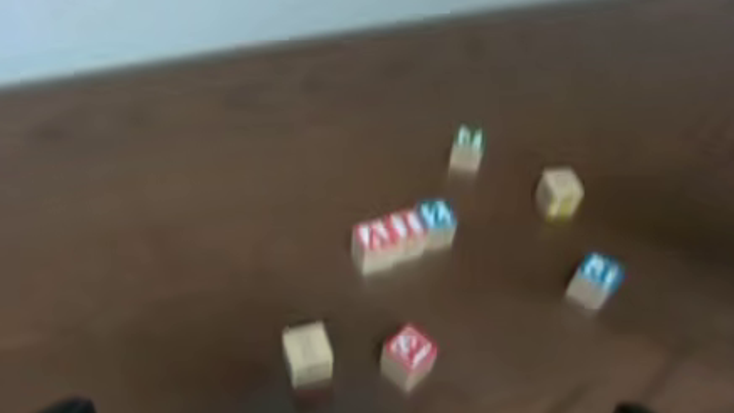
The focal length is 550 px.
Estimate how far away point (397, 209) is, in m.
0.519
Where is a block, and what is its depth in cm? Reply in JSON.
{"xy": [407, 358], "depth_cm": 38.5}
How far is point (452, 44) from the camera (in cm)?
72.1
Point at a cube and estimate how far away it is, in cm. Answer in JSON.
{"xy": [561, 192], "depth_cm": 50.7}
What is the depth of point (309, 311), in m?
0.440
